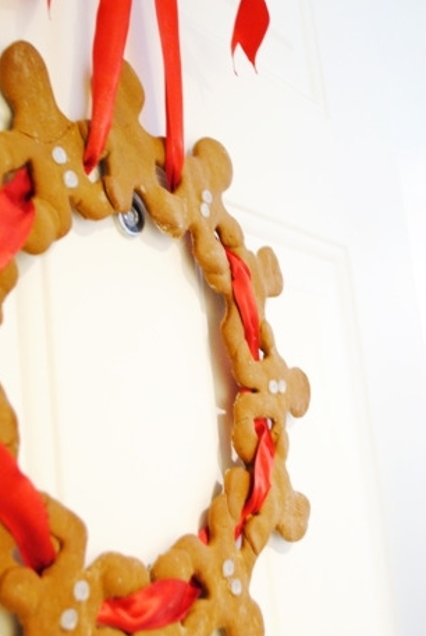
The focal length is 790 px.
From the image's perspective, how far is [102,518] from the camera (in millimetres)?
469

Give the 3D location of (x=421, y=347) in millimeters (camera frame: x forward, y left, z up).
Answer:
(914, -243, -34)

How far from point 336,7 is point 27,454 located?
0.72 metres

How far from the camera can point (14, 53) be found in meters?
0.46

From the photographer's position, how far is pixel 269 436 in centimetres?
59

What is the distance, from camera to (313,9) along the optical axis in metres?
0.89

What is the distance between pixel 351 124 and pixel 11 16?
0.50 metres

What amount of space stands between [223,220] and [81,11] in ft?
0.59

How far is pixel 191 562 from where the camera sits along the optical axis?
49cm

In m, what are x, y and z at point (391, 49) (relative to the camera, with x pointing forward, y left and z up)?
(2.43, -0.56, 0.84)

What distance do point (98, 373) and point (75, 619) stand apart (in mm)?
145

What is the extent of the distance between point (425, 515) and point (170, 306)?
42 centimetres

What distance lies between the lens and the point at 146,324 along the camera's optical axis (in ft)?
1.77

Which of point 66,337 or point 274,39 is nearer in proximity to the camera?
point 66,337

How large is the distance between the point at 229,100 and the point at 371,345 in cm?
29

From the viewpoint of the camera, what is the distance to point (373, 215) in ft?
2.96

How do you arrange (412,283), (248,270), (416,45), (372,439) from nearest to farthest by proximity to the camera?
1. (248,270)
2. (372,439)
3. (412,283)
4. (416,45)

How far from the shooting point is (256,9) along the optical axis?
1.95 ft

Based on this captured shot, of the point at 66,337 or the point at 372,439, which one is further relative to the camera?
the point at 372,439

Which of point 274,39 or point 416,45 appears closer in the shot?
point 274,39

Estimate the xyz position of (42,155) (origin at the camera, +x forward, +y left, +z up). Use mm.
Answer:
(457, 99, 95)

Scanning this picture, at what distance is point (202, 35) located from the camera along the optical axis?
0.68 meters

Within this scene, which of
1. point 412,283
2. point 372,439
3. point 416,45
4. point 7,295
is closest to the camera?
point 7,295
